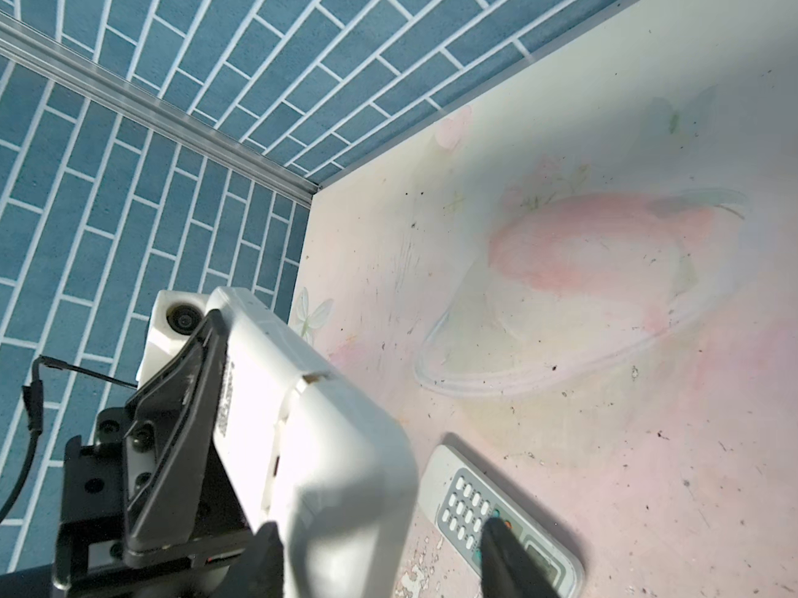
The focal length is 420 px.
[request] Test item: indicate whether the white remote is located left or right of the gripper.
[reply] Right.
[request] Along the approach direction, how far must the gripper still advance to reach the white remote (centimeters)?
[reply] About 16.2 cm.
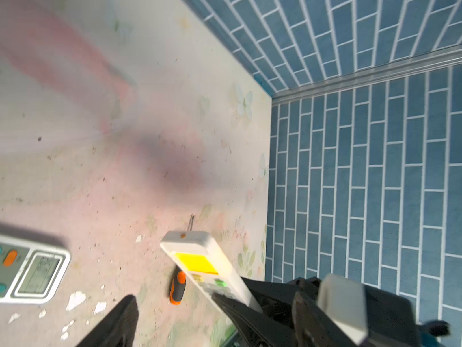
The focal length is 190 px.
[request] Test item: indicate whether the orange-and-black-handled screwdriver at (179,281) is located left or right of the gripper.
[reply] Left.
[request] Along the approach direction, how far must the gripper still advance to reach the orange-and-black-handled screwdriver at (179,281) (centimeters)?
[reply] About 18.6 cm.
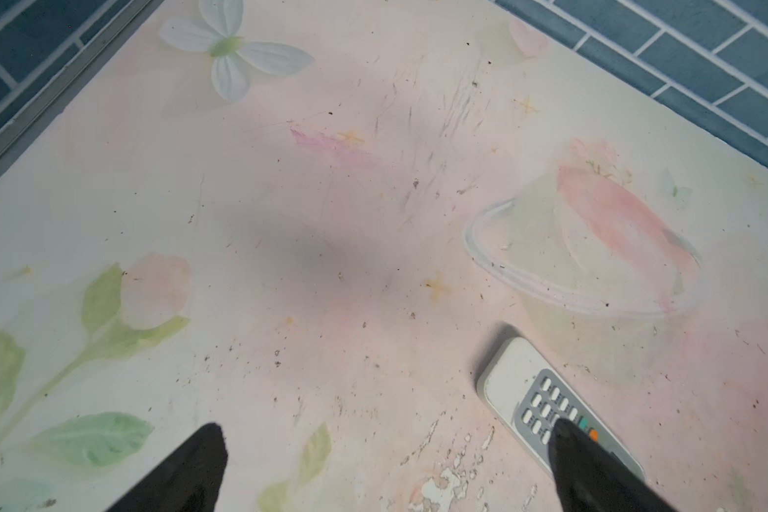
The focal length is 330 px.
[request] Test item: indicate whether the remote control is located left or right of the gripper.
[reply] Right.
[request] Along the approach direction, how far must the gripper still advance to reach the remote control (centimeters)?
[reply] About 10.4 cm.
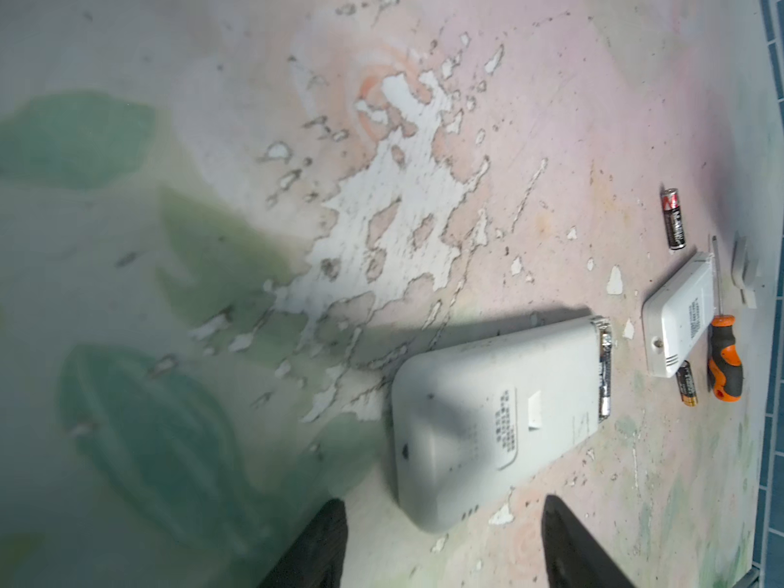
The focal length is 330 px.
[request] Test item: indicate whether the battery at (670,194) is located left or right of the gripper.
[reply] Right.
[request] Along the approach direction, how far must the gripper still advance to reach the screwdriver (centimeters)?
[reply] About 20.3 cm.
